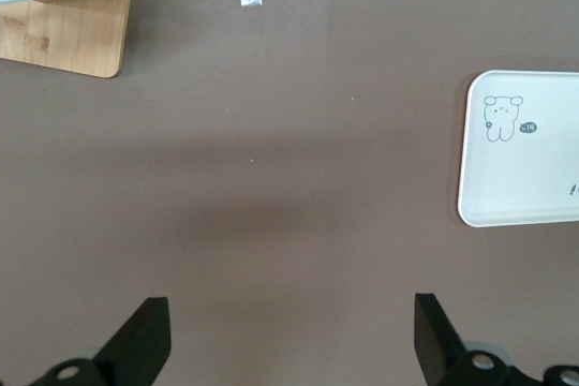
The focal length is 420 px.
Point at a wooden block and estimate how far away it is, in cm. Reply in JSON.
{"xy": [71, 29], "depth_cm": 43.5}
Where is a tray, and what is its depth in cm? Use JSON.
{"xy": [557, 142], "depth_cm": 59.1}
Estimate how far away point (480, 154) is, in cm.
56.9
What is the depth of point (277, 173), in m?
0.52
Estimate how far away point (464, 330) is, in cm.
62.4
